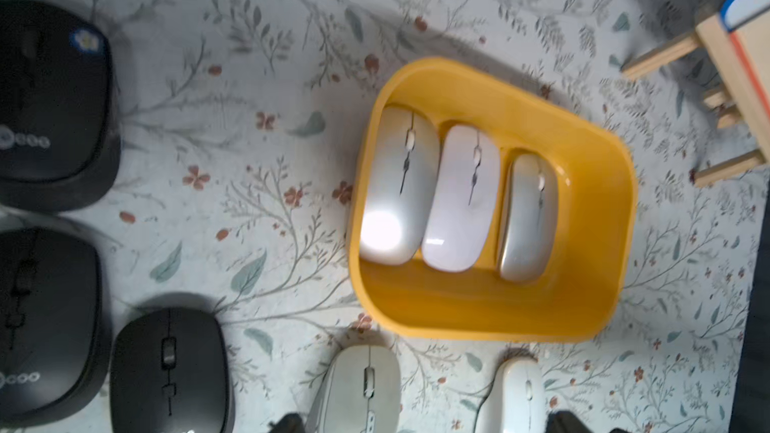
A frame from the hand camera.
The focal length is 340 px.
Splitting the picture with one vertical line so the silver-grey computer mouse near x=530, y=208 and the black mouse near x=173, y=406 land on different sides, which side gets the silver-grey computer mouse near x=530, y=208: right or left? Right
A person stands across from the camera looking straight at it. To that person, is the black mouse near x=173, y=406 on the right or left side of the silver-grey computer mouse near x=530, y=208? Right
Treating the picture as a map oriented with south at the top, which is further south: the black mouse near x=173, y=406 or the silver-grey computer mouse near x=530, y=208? The silver-grey computer mouse
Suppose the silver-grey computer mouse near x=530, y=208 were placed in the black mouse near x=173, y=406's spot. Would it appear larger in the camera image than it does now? Yes
